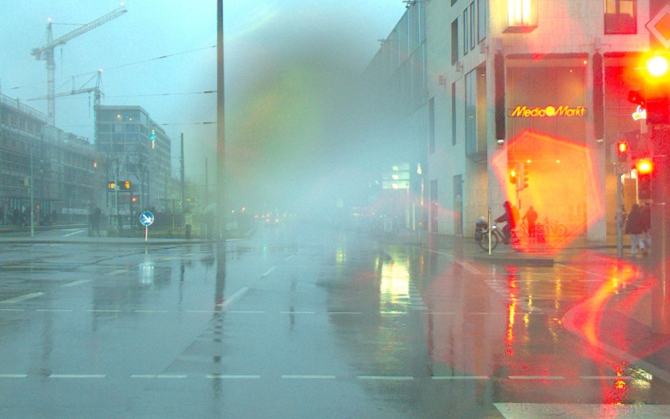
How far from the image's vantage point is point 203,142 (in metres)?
39.3

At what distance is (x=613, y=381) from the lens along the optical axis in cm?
786

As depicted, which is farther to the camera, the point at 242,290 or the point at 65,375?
the point at 242,290

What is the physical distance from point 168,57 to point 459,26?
18.0m

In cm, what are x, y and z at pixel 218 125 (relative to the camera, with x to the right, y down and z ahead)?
(-605, -417, 4555)

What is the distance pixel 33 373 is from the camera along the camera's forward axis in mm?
7994

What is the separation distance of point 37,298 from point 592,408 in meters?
10.4

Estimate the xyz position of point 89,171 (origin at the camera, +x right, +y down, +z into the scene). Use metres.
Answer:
(-10.90, -1.60, 38.66)

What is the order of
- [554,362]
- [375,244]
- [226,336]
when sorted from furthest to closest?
[375,244]
[226,336]
[554,362]

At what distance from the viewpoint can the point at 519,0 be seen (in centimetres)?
1103

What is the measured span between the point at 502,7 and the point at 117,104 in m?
30.0

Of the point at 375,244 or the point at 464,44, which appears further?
the point at 375,244

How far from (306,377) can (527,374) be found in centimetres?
214

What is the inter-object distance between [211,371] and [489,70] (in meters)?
39.7

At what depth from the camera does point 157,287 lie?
128ft

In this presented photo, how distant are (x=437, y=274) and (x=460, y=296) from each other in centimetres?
452

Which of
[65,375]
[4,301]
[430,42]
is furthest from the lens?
[430,42]

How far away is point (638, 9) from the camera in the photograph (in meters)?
10.8

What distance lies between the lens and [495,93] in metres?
45.4

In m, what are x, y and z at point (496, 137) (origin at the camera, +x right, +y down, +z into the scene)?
(8.33, -3.55, 45.31)

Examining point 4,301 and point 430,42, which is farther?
point 430,42

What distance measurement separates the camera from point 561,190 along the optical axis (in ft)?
169

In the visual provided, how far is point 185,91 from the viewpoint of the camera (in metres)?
39.2
